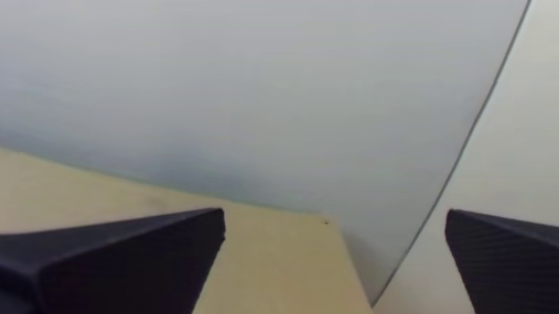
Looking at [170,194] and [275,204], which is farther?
[275,204]

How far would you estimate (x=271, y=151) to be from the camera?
0.677 m

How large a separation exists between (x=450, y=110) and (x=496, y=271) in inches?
27.54

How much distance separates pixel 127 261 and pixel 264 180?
636 mm

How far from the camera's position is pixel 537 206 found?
936 mm

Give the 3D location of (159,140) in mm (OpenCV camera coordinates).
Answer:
(-206, -25, 626)

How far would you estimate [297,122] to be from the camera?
0.656 meters

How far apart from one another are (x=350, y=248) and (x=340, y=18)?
52.2 centimetres

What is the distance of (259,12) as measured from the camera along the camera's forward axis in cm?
54.5

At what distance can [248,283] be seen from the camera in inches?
19.45

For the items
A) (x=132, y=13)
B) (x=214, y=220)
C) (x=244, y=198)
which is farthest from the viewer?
(x=244, y=198)

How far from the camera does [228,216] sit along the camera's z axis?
0.604m

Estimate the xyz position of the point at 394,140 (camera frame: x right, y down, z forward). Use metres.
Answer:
(0.222, -0.031, 0.712)

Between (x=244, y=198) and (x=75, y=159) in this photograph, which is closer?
(x=75, y=159)

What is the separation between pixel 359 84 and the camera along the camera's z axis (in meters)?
0.636

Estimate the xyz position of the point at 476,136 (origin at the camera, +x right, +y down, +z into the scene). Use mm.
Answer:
(426, -40, 744)

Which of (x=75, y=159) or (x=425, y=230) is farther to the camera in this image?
(x=425, y=230)

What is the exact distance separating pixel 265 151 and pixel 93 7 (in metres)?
0.382

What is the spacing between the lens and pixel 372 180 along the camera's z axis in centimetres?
75.3

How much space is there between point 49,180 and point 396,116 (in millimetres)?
622

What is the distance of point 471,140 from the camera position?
74.9cm

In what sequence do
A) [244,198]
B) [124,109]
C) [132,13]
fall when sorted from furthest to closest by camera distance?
[244,198]
[124,109]
[132,13]

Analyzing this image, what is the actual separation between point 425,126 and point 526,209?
0.533m
